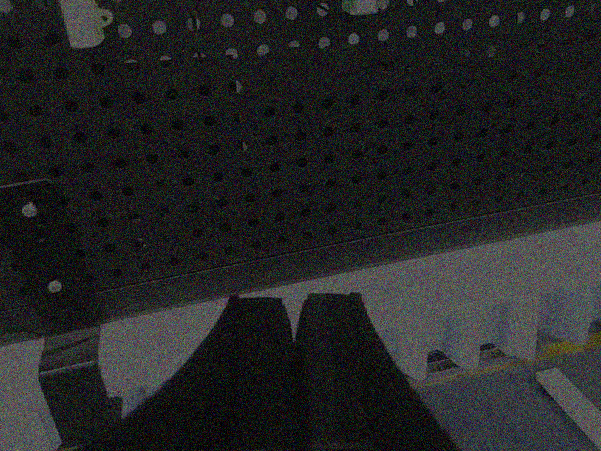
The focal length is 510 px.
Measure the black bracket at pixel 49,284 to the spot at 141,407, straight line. approx. 9.3 inches
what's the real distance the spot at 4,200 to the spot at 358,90 approx. 7.6 inches
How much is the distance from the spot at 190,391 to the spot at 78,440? approx. 10.0 inches
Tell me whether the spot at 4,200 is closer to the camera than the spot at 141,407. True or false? false
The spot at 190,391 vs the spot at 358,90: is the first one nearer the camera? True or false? true
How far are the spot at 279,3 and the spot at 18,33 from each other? approx. 4.8 inches
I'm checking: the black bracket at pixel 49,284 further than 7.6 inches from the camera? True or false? true
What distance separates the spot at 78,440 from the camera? approx. 11.4 inches
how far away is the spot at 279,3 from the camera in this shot approx. 9.9 inches
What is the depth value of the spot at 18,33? approx. 8.9 inches
